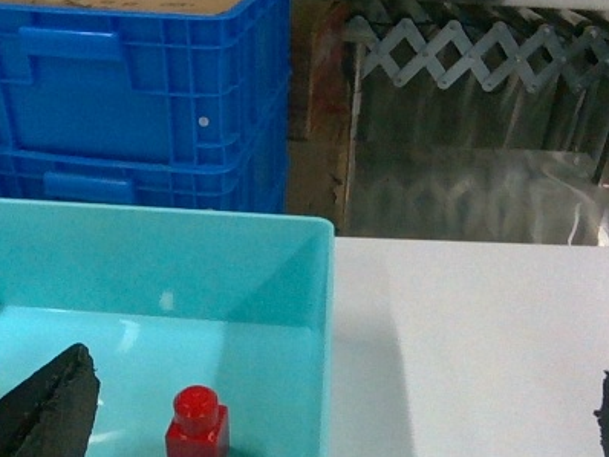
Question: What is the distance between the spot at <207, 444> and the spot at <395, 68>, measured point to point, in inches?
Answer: 50.3

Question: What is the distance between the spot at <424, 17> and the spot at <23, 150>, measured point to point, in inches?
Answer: 42.4

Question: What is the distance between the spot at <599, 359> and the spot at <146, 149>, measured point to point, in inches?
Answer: 18.8

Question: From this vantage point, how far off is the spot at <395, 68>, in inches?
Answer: 58.5

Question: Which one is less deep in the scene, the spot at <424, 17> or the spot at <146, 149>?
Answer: spot at <146, 149>

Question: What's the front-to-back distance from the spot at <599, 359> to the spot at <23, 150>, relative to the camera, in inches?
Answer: 7.3

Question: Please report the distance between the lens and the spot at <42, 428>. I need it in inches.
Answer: 3.1

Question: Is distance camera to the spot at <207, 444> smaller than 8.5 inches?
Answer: Nope.

